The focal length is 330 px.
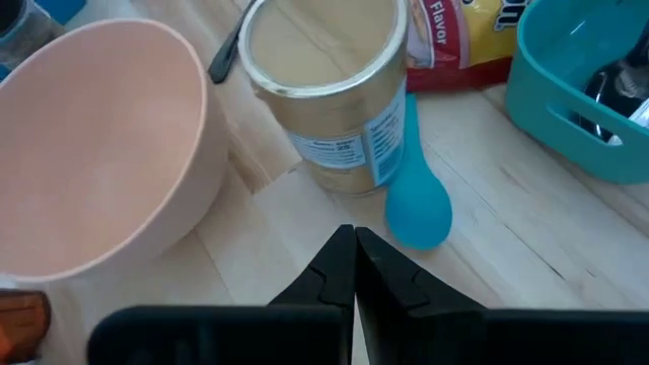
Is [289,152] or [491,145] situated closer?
[491,145]

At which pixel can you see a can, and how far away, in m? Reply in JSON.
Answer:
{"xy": [327, 89], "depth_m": 0.103}

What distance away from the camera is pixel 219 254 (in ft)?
0.69

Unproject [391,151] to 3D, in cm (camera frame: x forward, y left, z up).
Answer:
(16.2, -3.3, 1.6)

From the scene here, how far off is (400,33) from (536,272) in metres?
0.14

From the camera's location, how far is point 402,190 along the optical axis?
0.20 meters

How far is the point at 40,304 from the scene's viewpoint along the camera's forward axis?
217mm

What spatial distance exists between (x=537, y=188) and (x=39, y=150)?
0.30m

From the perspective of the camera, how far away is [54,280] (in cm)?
14.4

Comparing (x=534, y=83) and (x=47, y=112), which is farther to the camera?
(x=47, y=112)

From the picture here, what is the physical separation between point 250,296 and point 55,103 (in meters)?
0.17

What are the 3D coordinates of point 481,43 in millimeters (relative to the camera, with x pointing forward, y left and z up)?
(187, -89, 81)

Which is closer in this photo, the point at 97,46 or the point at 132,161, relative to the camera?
the point at 97,46

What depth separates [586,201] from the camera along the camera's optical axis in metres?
0.18

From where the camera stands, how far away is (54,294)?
0.735 feet

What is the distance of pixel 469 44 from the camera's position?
0.617 ft

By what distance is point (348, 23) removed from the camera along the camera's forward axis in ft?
0.38
